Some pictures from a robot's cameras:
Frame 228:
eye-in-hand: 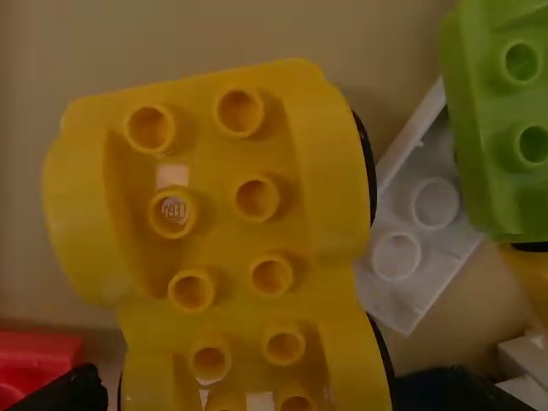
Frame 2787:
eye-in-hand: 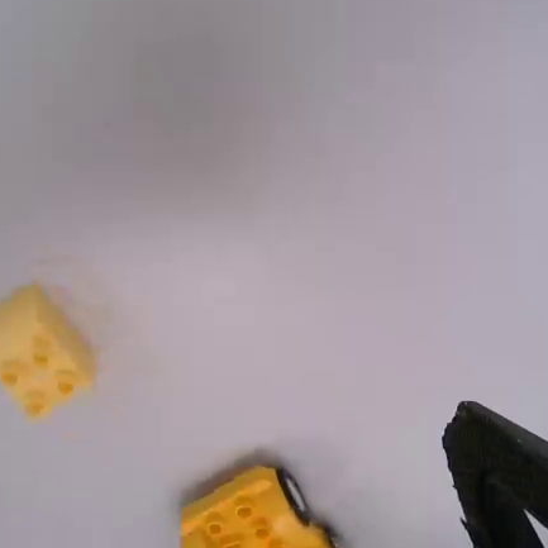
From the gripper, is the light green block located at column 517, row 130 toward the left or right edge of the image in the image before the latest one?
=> right
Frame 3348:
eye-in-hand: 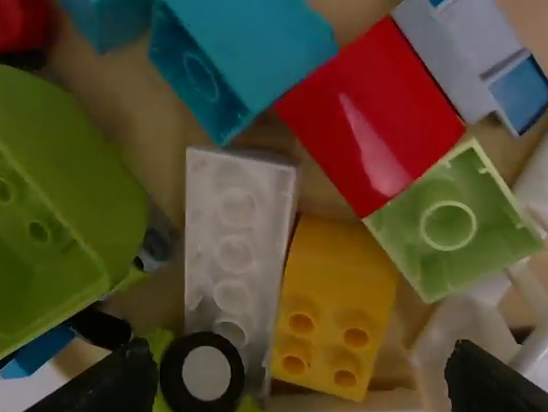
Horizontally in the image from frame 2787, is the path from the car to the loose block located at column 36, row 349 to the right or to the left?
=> left
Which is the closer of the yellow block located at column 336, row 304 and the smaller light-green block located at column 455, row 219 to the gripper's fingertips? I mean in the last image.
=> the yellow block
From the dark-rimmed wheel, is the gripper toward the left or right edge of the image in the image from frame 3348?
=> right
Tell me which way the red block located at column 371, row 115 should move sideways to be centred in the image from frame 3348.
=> left
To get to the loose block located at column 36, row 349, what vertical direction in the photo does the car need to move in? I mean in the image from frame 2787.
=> up
